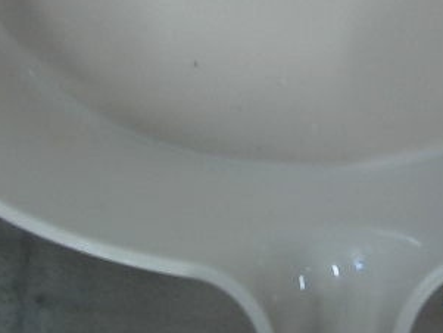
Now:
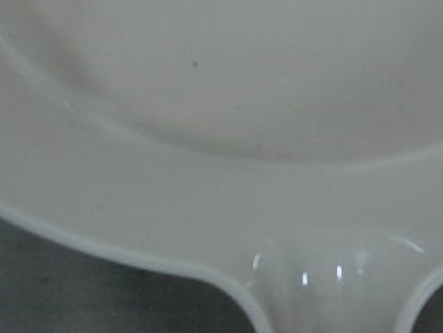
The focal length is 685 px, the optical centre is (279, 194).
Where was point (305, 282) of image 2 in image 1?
moved
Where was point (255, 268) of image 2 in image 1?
moved
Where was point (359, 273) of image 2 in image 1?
moved
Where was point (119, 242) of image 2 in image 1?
moved
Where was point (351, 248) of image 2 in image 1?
moved
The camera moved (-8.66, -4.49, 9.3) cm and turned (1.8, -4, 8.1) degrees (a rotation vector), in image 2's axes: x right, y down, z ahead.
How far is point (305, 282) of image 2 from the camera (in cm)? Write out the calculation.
In image 1: it moved, so can't triangulate
Estimated depth ≈ 14.5 cm
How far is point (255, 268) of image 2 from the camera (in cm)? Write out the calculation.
In image 1: it moved, so can't triangulate
Estimated depth ≈ 14.4 cm
